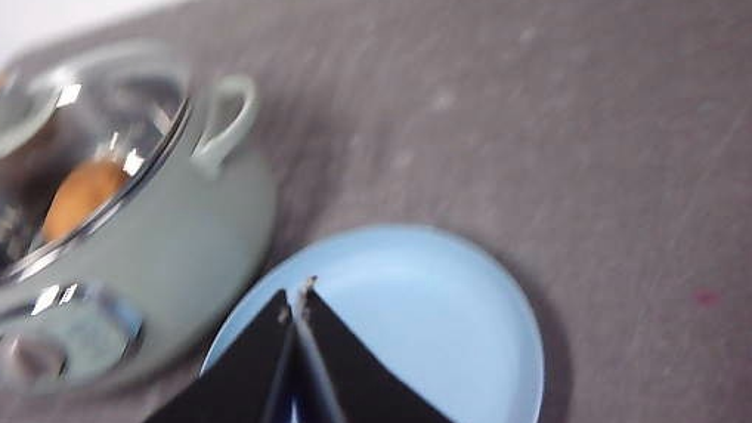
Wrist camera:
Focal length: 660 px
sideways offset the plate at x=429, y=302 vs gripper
Right: 79 millimetres

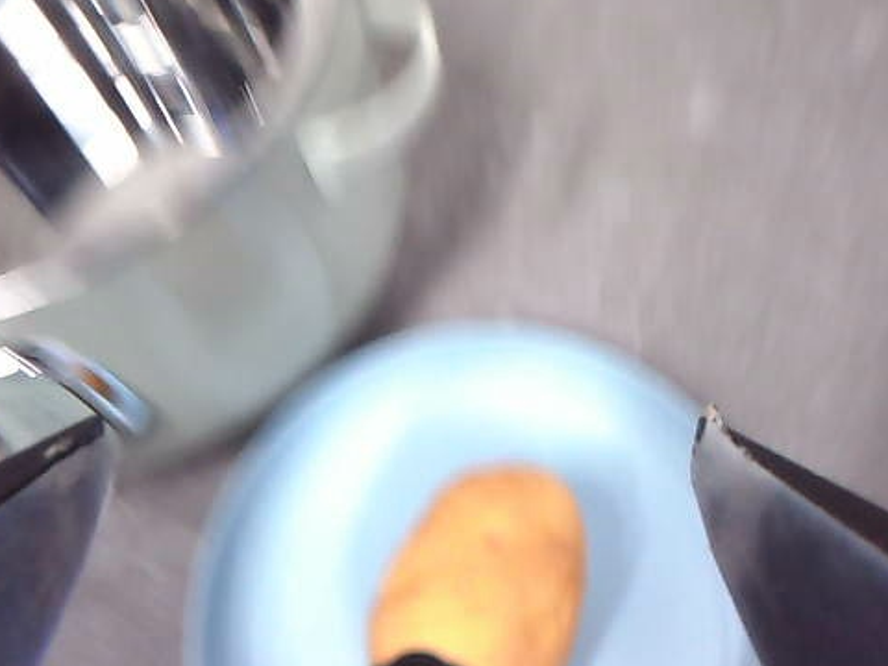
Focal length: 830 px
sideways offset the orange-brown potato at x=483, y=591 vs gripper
Right: 23 millimetres

